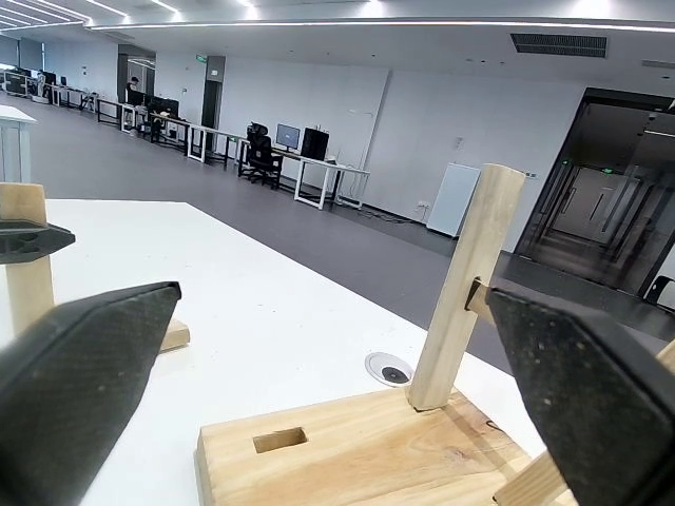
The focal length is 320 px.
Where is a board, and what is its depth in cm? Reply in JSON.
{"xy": [360, 452], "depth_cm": 21.9}
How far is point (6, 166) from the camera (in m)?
1.54
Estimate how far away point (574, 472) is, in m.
0.06
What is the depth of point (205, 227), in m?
0.66
